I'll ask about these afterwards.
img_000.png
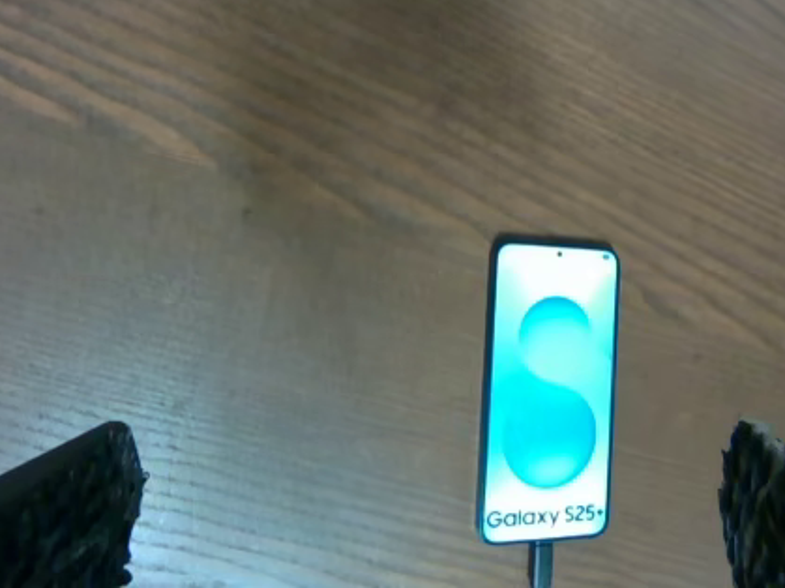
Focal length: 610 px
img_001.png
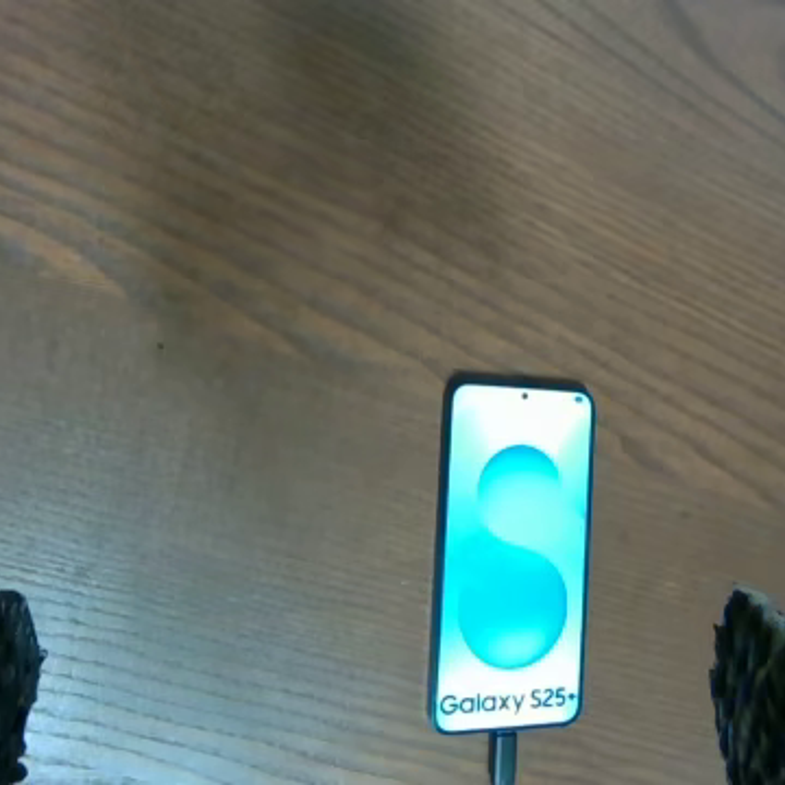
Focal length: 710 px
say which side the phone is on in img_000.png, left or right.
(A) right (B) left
A
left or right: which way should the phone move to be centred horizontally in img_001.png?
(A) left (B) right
A
